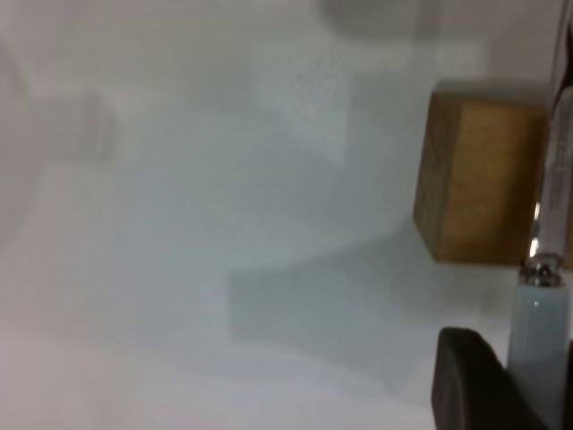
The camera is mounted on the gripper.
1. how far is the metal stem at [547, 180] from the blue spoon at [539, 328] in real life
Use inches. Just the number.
1.1
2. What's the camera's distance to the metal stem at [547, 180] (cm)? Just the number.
10.7
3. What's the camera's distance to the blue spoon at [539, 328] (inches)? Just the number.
4.1
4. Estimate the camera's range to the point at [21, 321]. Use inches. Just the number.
6.5
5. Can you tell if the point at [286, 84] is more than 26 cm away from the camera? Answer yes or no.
no
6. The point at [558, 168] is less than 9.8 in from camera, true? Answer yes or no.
yes
